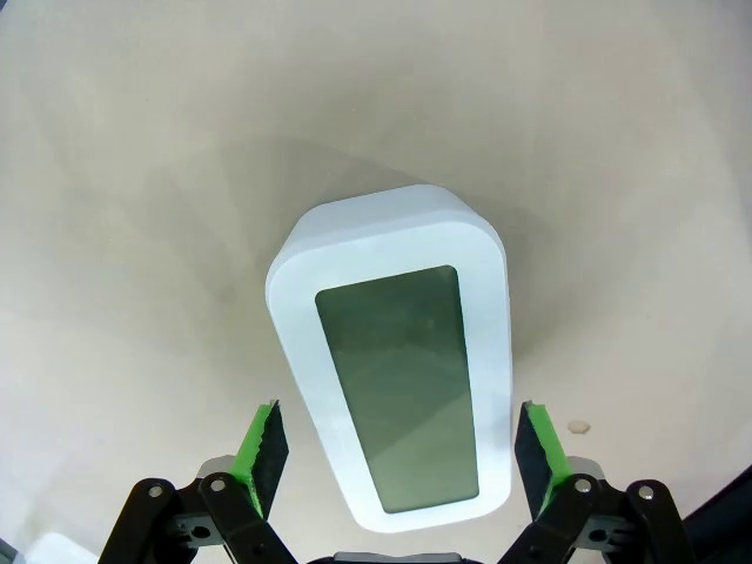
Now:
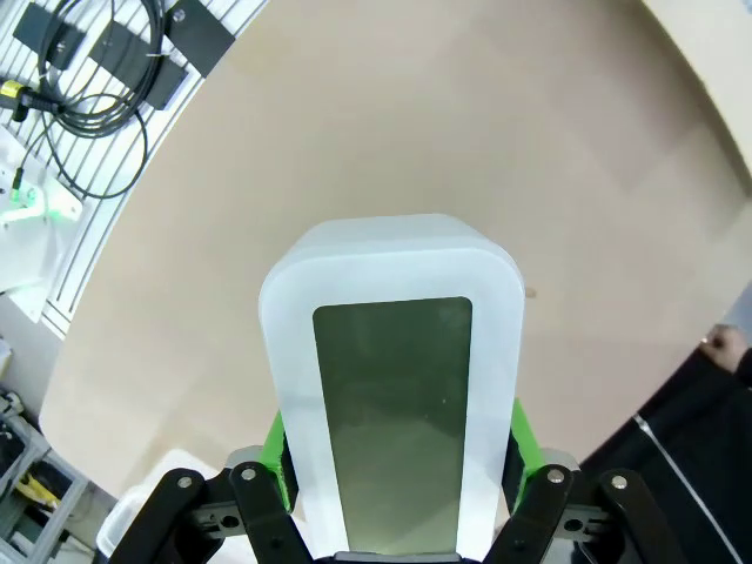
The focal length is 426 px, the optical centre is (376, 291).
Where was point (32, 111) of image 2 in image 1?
out of view
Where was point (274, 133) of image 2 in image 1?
[99, 95]
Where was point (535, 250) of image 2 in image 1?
[609, 366]
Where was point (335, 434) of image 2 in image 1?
moved
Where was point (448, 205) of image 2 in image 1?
hidden
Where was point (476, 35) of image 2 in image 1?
out of view
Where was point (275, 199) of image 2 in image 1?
[104, 234]
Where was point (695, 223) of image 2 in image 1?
out of view
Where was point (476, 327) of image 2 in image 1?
moved
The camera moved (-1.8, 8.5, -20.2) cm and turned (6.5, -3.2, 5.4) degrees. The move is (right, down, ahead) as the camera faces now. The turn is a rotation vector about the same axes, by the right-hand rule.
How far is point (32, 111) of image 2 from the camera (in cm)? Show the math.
In image 1: out of view, so can't triangulate
Depth: about 43.4 cm
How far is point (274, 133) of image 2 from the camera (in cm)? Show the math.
In image 1: (99, 95)
Lens distortion: too large to triangulate
Depth: about 34.2 cm
